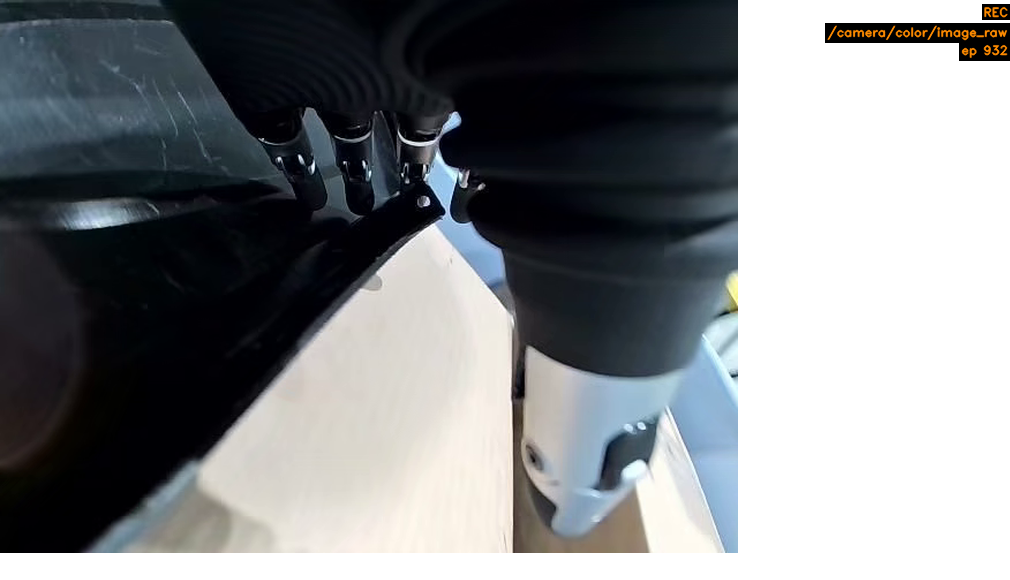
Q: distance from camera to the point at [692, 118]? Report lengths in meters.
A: 0.040
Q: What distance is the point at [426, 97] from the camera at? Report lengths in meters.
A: 0.064
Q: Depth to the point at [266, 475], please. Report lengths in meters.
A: 0.090
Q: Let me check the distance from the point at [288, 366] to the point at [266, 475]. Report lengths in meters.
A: 0.028
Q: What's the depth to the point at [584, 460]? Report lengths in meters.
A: 0.070
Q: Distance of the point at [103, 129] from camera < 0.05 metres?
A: nope
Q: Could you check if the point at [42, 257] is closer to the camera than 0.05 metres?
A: nope
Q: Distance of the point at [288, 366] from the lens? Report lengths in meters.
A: 0.104
